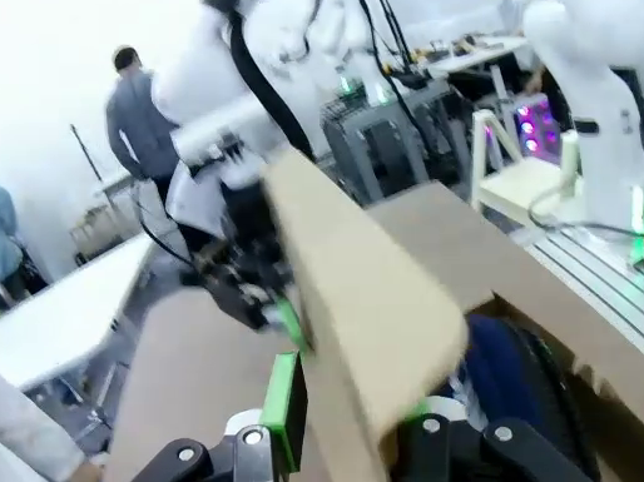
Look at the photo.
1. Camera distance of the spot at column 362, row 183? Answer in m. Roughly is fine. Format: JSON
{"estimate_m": 2.34}
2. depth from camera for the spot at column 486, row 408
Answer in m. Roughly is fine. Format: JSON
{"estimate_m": 0.26}
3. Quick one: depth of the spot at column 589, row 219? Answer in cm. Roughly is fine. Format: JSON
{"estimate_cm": 68}
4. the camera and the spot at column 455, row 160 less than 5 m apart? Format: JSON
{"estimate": true}
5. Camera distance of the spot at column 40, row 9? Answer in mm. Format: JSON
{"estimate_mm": 2947}
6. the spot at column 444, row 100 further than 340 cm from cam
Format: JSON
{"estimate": false}
